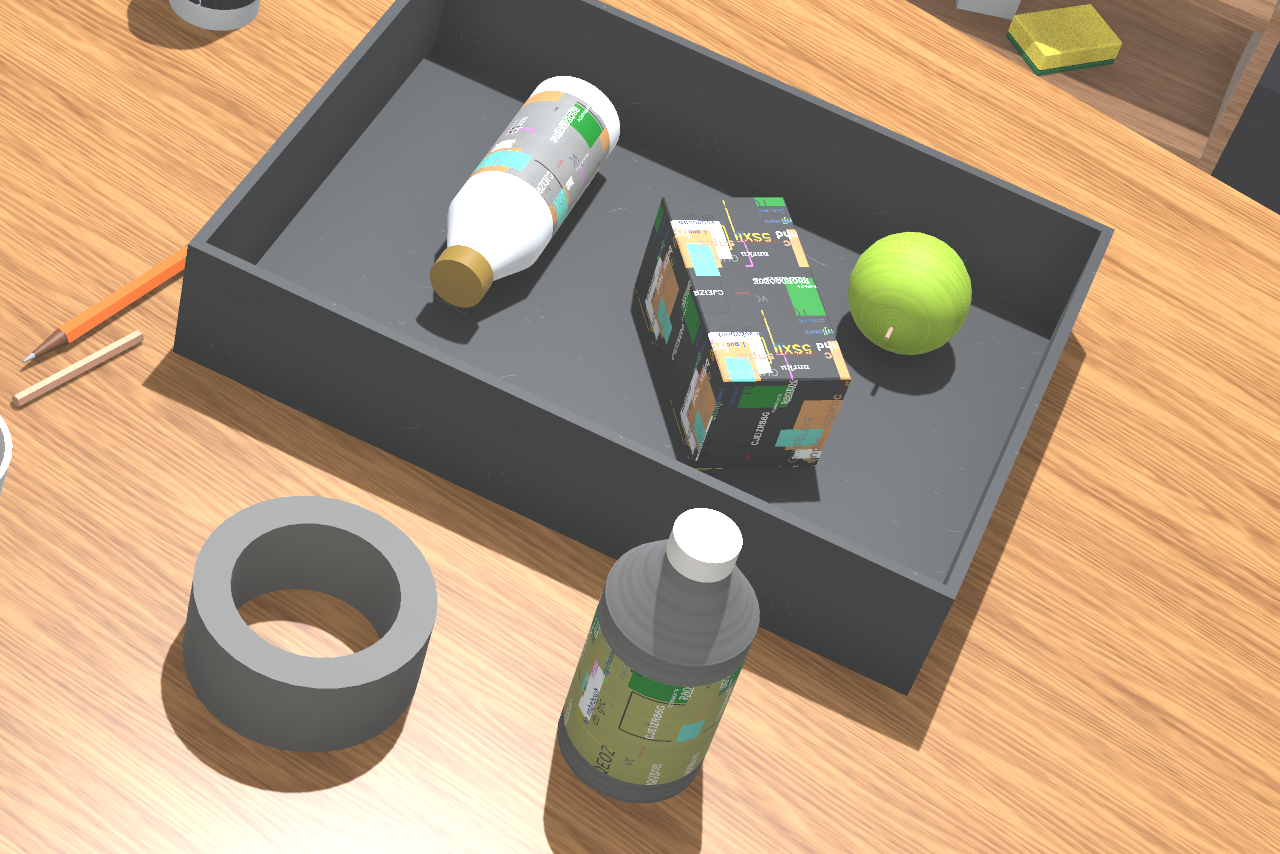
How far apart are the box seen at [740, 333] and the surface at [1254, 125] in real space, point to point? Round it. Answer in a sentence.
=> Measured point to point, the box seen at [740, 333] and the surface at [1254, 125] are 5 ft apart.
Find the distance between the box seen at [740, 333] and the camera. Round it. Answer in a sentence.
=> From where the picture was taken, the box seen at [740, 333] is about 4 ft away.
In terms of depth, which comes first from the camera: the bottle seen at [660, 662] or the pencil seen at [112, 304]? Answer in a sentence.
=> In the comparison between the bottle seen at [660, 662] and the pencil seen at [112, 304], the closer to the camera is the bottle.
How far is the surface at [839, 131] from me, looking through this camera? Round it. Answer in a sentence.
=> Along the camera's viewing axis, the surface at [839, 131] is 5 ft out.
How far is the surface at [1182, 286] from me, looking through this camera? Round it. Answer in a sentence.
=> The surface at [1182, 286] sits 5 ft from the camera.
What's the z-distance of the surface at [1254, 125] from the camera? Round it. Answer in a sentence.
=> From where the picture was taken, the surface at [1254, 125] is about 9 ft away.
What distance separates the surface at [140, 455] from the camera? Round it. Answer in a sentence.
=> Seen from the camera, the surface at [140, 455] lies at a depth of 4 ft.
